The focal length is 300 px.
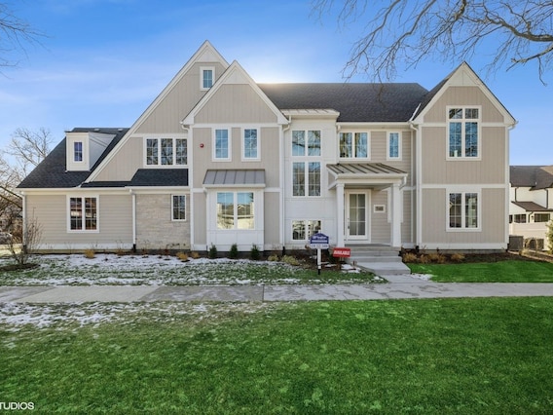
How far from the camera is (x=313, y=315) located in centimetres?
593

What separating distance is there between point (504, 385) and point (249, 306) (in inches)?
173

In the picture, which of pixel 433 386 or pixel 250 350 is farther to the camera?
pixel 250 350

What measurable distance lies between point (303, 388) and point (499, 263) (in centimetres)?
1232

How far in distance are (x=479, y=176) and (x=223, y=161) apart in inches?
495

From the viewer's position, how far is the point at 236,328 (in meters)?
5.17

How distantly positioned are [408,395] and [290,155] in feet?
41.3

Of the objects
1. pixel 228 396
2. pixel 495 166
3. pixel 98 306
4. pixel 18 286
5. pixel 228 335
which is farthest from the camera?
pixel 495 166

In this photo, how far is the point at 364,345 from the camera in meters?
4.57

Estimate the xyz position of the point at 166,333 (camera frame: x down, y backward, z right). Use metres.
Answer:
(2.10, -4.93, -1.84)

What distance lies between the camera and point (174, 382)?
3459mm

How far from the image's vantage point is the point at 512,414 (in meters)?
3.06

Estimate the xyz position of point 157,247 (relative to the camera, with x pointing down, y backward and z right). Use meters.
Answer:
(2.11, -15.44, -6.27)

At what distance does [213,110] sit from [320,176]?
6214 millimetres

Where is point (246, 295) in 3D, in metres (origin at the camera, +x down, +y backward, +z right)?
(2.21, -7.49, -0.76)

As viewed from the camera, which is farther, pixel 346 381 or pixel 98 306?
pixel 98 306

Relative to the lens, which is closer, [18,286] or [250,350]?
[250,350]

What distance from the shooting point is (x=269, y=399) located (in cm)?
317

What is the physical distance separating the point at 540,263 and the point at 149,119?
19.3 meters

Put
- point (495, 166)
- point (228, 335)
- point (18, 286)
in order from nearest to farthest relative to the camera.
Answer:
point (228, 335) → point (18, 286) → point (495, 166)

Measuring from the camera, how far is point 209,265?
12102 mm

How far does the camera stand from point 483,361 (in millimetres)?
4117

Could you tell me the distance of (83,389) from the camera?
330 centimetres
